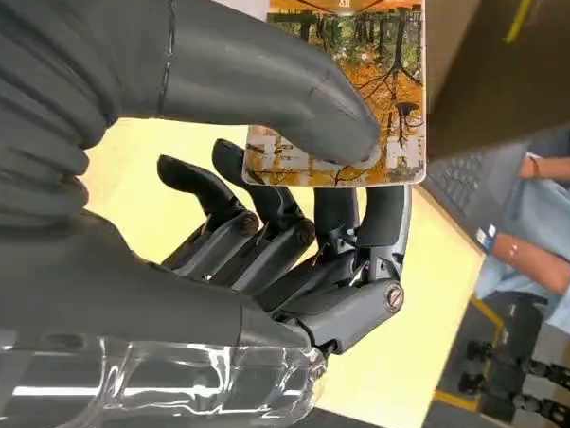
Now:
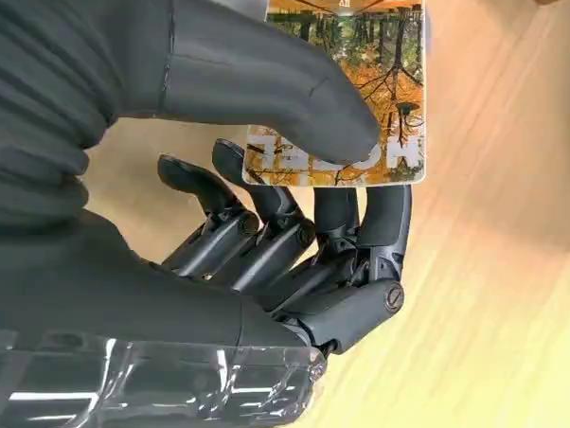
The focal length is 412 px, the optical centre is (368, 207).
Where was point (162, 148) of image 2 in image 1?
hidden
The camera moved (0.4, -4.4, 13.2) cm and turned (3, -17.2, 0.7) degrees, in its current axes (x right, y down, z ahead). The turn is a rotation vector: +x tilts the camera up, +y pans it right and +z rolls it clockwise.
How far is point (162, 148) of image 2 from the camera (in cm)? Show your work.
Match in image 1: hidden, so can't triangulate
Estimated depth ≈ 17.3 cm
